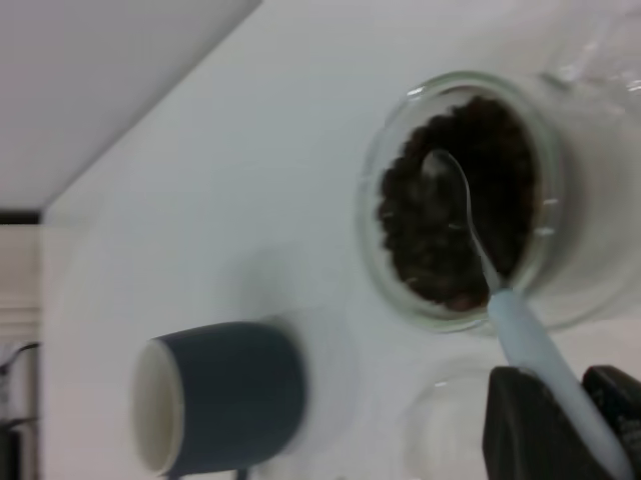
direct distance the spot at (448,422)–the spot at (436,257) (m): 0.118
direct distance the spot at (636,334)–the spot at (605,373) (m): 0.133
direct distance the spot at (116,427)–the spot at (252,87) (m): 0.400
the spot at (448,422) camera depth (m): 0.301
the spot at (636,334) distance to camera (m): 0.233
the spot at (150,271) camera depth (m): 0.597
